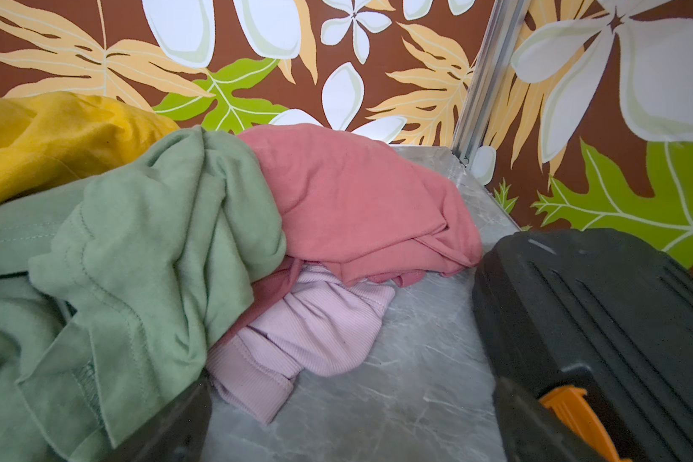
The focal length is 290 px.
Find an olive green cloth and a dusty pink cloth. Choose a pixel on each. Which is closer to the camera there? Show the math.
Olive green cloth: at (166, 241), depth ~ 13.9 cm
Dusty pink cloth: at (315, 332), depth ~ 19.3 cm
Depths: 13.9 < 19.3
Answer: olive green cloth
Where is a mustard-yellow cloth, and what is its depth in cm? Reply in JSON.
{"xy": [25, 145], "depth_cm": 17.5}
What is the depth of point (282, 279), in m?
0.20
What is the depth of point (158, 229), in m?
0.14
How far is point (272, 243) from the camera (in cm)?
17.8
